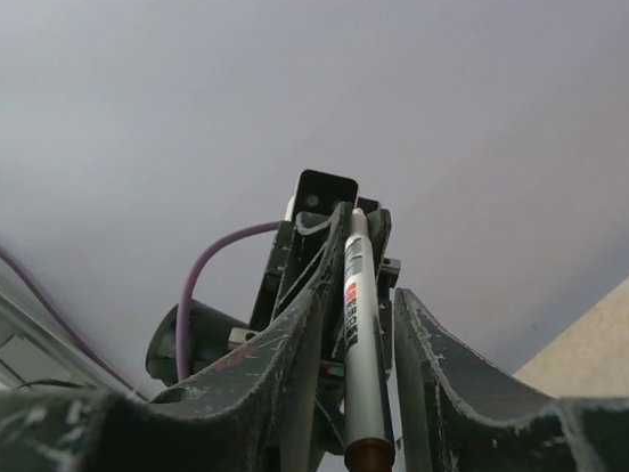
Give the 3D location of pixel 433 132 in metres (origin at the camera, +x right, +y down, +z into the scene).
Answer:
(0.163, -0.140, 0.656)

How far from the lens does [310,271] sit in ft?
0.857

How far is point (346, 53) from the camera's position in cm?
63.0

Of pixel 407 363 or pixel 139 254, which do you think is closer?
pixel 407 363

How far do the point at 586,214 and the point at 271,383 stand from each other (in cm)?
72.8

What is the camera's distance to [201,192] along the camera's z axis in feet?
2.236

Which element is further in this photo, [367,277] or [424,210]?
[424,210]

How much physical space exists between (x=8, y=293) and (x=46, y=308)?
4.9 centimetres

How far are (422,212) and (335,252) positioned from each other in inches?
20.12

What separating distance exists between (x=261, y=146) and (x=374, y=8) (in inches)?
8.97

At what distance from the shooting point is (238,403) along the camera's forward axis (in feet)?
0.226

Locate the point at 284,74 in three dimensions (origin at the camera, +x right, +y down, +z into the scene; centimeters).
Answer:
(-3.7, -20.7, 63.9)

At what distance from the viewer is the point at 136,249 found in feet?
2.309

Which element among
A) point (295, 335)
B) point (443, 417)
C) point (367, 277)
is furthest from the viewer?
point (367, 277)

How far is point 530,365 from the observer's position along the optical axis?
68.3cm

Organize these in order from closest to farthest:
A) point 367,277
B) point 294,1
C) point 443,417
point 443,417 → point 367,277 → point 294,1

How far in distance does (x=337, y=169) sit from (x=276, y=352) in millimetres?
587

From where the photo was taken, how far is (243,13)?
620 millimetres

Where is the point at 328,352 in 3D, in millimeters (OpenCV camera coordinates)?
(7, 54, 227)

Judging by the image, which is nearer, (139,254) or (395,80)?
(395,80)

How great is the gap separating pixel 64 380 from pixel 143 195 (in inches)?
11.43

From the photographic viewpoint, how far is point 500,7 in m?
0.612

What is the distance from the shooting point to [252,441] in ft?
0.213
